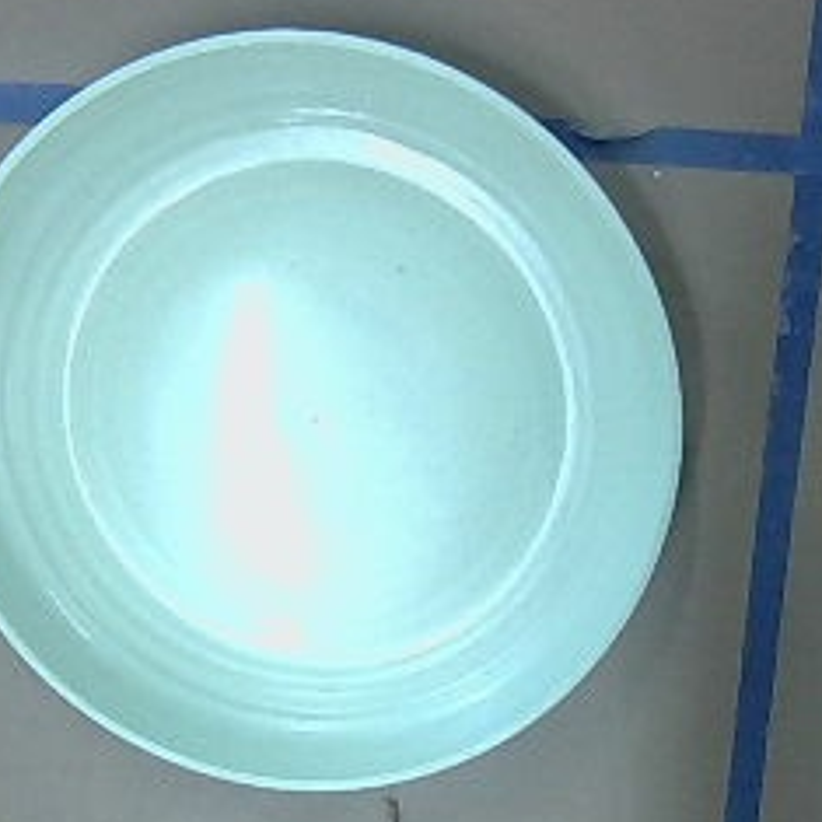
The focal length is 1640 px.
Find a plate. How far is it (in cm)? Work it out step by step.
Location: (302, 411)
Edge pixels: (302, 33), (302, 788)
Span in the image = 788 − 33 = 755 px
Actual span ≈ 19.8 cm
Distance = focal length × actual span ÷ span in the image = 1640 × 19.8 ÷ 755 = 43.0 cm
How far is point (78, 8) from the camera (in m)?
0.419
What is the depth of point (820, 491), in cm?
45.0
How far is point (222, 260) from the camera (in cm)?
43.0
